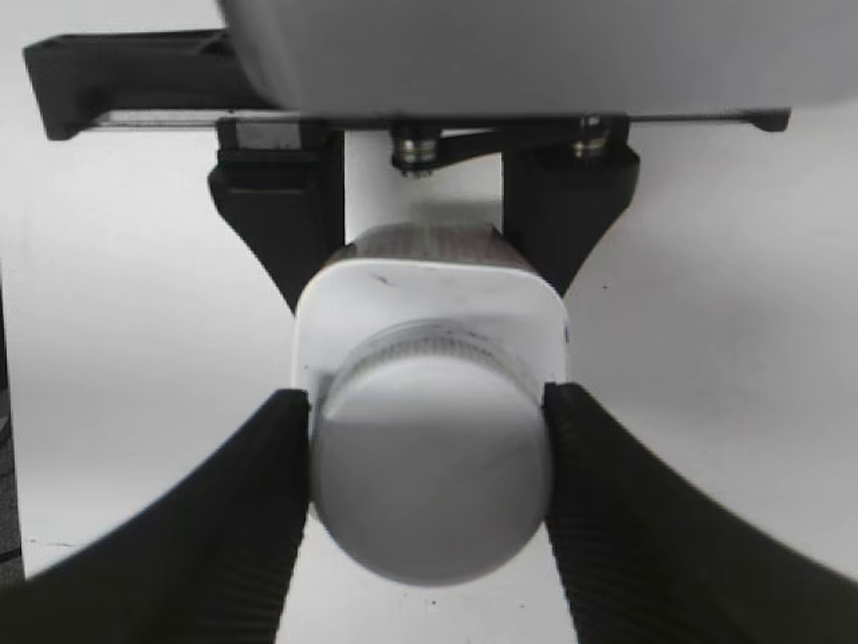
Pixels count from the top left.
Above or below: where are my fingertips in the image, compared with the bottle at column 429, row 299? below
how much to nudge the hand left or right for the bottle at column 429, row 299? 0.1 cm right
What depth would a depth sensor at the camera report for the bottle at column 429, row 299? 12.8 cm
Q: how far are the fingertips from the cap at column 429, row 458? 1.8 cm
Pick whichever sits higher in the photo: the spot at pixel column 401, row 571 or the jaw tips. the jaw tips
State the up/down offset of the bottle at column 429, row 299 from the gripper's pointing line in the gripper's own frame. 2.0 cm up
